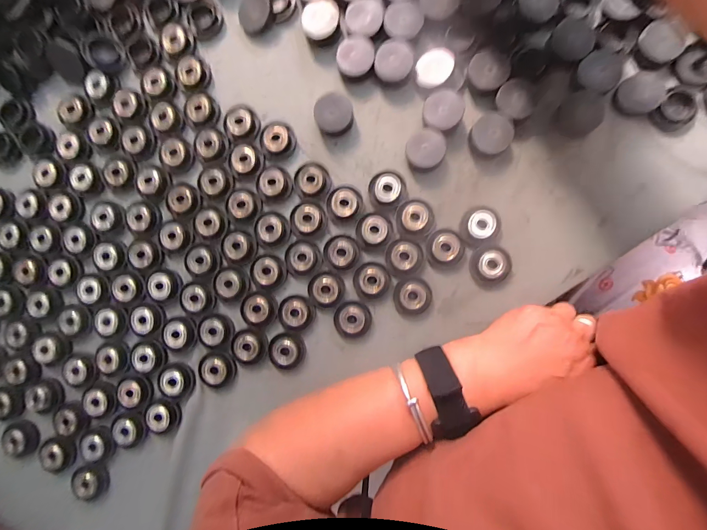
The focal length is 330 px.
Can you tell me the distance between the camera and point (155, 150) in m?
0.30

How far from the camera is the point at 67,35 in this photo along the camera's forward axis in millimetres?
295

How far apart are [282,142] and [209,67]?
104 millimetres

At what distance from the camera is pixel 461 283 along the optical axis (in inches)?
10.97

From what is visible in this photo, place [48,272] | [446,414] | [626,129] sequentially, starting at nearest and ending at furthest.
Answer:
[446,414] < [626,129] < [48,272]

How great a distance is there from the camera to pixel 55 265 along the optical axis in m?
0.30

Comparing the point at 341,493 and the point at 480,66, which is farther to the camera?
the point at 480,66

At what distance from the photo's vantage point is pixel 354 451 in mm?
227

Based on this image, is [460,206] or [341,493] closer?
[341,493]

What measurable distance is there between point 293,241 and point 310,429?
0.15 meters

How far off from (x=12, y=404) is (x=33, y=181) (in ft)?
0.69

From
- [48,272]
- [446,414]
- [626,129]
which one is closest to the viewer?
[446,414]

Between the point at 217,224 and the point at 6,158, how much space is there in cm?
22.5

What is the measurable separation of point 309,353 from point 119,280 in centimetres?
18.4

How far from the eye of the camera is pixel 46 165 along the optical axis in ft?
1.01

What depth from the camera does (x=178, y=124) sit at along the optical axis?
0.30 m

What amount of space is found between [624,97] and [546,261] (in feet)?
0.47

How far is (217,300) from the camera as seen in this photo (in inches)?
11.57

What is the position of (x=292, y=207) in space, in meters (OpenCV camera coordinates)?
(-0.054, -0.051, 0.289)

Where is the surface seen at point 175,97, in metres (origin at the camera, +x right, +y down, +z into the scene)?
(-0.164, -0.154, 0.300)

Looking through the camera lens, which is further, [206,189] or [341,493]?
[206,189]

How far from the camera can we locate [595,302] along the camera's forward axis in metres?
0.35

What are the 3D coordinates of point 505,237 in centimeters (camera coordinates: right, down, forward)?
(12.9, -2.3, 27.6)
